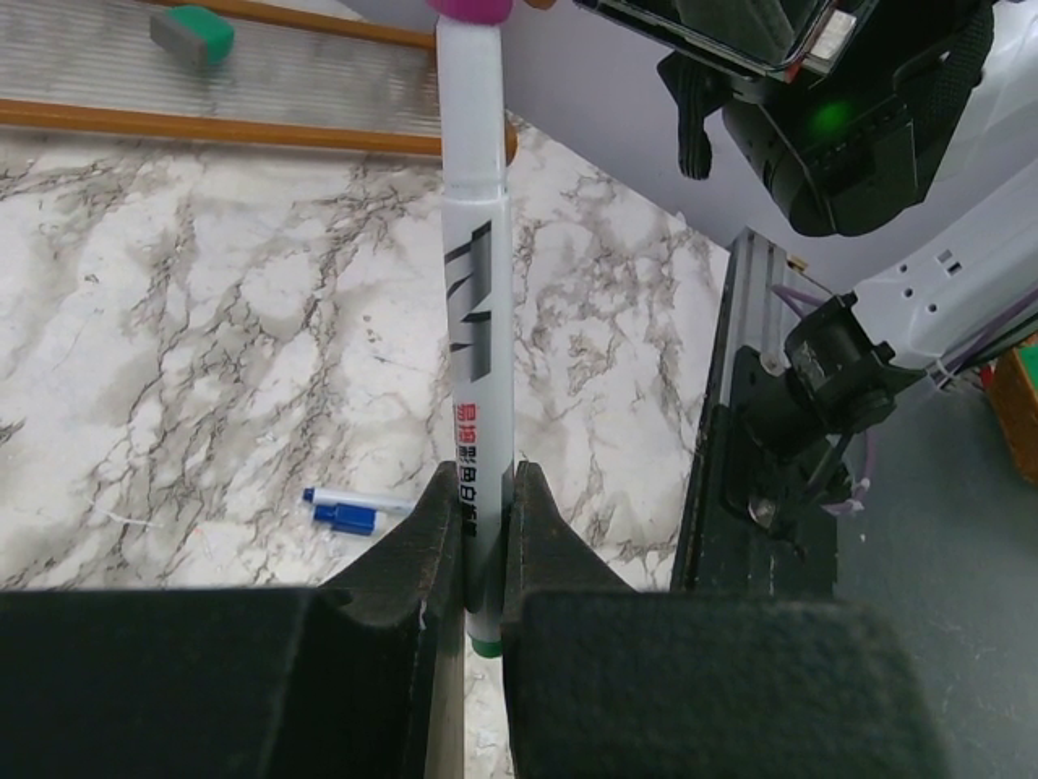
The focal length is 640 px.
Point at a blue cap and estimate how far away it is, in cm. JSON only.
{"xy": [347, 518], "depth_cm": 35.5}
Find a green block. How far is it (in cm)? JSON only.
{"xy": [192, 33], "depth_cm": 48.6}
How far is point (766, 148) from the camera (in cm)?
25.5
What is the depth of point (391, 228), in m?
0.514
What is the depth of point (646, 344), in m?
0.572
